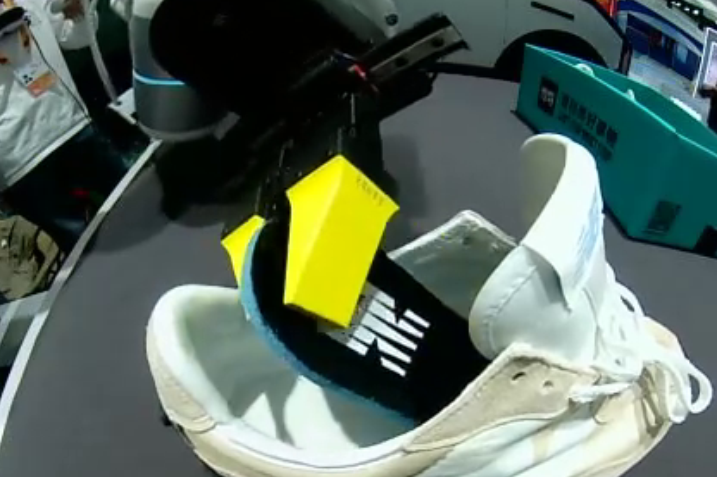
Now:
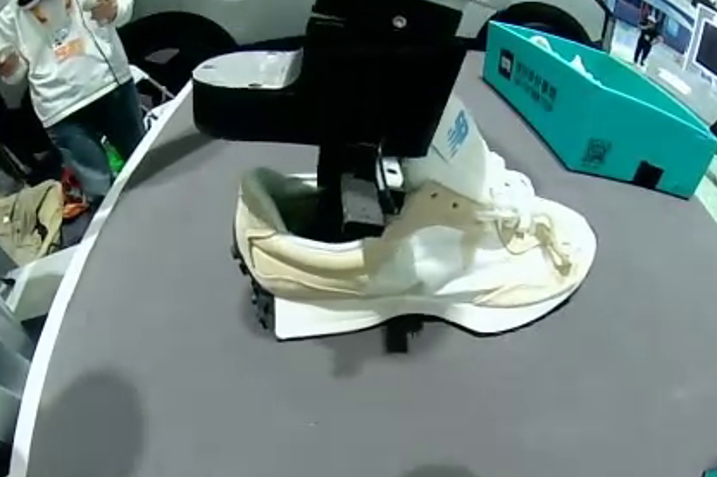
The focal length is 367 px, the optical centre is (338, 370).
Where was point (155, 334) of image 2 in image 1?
[97, 475]
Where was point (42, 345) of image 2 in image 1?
out of view
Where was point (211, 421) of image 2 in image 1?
out of view
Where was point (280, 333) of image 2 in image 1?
out of view
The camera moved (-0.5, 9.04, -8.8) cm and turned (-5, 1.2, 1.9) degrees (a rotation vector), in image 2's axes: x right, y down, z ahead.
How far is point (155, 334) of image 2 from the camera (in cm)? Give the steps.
Same point in image 1: (97, 475)
Lens distortion: too large to triangulate
Depth by eye ≈ 29.1 cm
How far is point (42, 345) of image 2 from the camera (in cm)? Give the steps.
Same point in image 1: out of view, so can't triangulate
Depth by eye ≈ 31.4 cm
